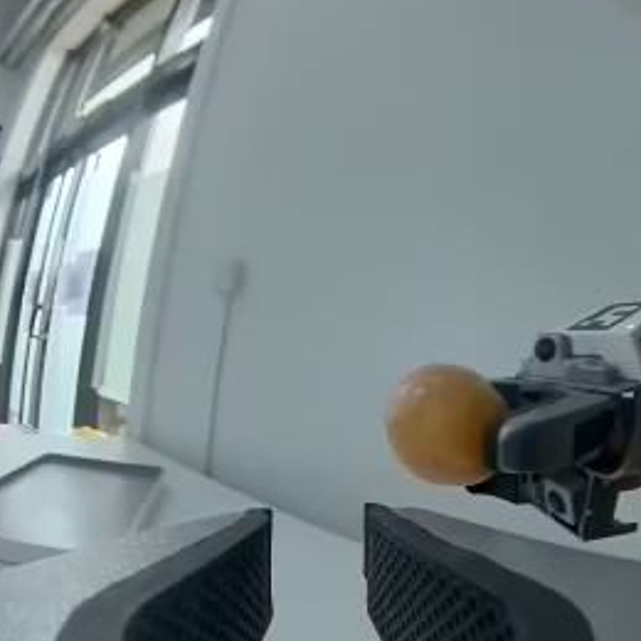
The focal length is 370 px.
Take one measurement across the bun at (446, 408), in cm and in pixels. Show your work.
True size ≈ 6.3 cm
Opposite edges: (431, 483), (456, 364)
Size in pixels = √((456 - 431)² + (483 - 364)²) = 122 px
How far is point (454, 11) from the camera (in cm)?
74.5
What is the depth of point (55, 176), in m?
2.870
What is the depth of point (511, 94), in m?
0.651
